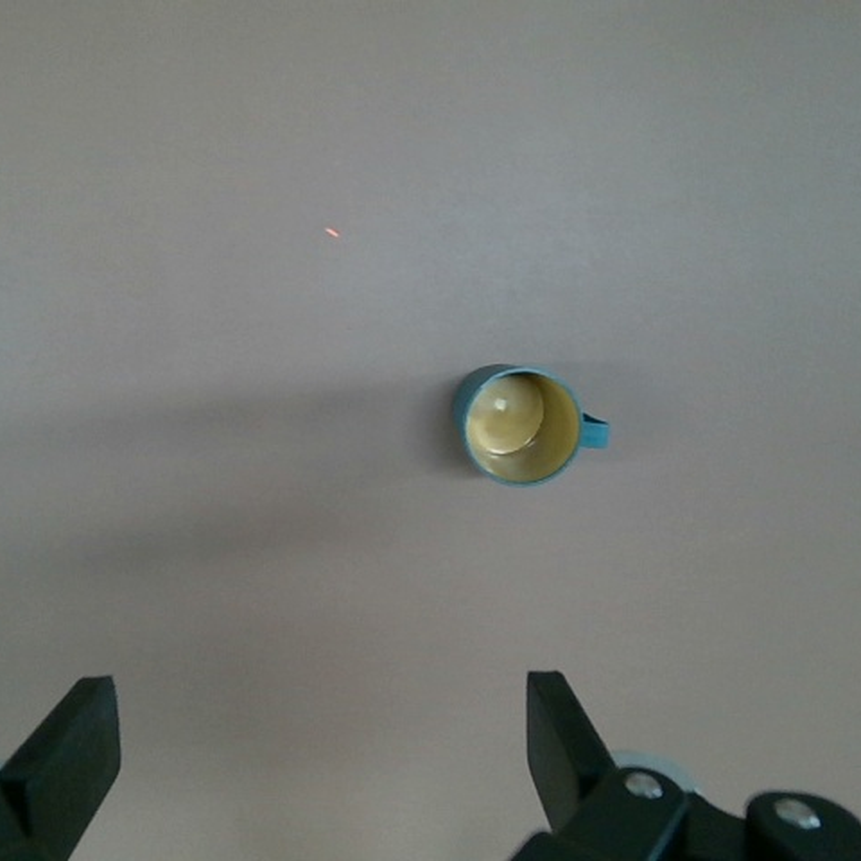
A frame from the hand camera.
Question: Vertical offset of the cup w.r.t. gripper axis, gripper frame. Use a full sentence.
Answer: The up/down move of the end effector in its own frame that lines it up with the cup is 0.9 inches up.

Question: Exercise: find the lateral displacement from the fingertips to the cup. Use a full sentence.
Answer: I need to move sideways to line up with the cup, and the move is 5.4 inches to the right.

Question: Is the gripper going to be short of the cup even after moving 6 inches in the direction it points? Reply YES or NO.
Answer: YES

